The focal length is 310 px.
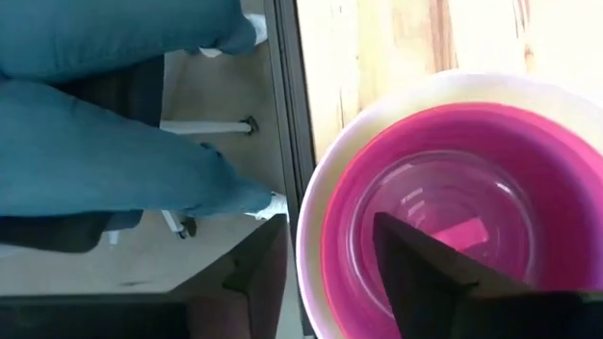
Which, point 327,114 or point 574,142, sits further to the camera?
point 327,114

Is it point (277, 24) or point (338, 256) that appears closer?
point (338, 256)

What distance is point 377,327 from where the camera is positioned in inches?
5.85

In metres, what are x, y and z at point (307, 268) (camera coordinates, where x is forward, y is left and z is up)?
(0.135, -0.003, -0.042)

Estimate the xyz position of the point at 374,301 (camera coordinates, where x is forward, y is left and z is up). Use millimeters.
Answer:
(157, -37, -67)

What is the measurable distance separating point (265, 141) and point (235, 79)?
24.3 centimetres

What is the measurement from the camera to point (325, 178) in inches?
5.43

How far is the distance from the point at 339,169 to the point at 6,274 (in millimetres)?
1545

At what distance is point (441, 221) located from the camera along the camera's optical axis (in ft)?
0.490

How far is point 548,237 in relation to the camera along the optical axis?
0.137 meters

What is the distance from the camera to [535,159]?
13.8 cm

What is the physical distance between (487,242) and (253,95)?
1.002 meters

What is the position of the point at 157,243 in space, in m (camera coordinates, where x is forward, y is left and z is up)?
(1.087, 0.499, -0.255)

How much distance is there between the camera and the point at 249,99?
1.075 metres

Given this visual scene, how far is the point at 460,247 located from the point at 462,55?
0.123m

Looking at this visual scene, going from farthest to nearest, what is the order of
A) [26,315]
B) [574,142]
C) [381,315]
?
1. [381,315]
2. [574,142]
3. [26,315]

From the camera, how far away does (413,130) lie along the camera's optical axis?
0.462 ft

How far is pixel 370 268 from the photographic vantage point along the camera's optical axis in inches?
6.30

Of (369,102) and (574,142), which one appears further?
(369,102)

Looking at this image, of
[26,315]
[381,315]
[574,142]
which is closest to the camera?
[26,315]

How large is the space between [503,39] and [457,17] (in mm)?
31

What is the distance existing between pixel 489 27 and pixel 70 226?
0.737 metres

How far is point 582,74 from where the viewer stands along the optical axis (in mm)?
187
